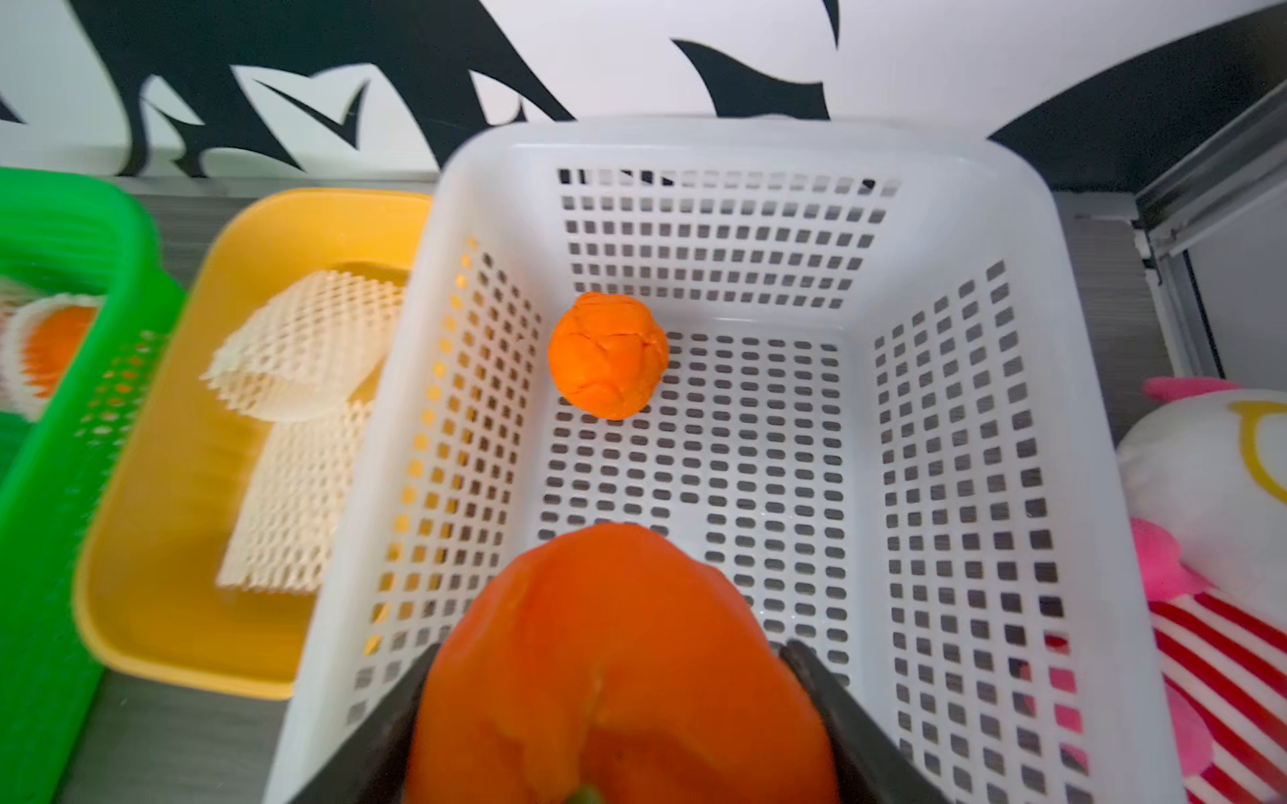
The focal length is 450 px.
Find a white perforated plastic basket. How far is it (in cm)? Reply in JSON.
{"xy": [869, 447], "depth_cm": 25.6}
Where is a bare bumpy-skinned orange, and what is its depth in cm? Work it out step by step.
Pixel: (610, 350)
Edges: (580, 408), (635, 299)
Apparent span = √((635 - 580)² + (408 - 299)²) = 122 px
Physical span ≈ 6.0 cm
Depth = focal length × physical span / apparent span = 450 × 6.0 / 122 = 22.1 cm
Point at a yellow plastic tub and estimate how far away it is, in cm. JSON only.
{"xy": [163, 626], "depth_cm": 21.7}
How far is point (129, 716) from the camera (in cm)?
25.3
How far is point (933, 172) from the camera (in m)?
0.202
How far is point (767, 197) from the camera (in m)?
0.225
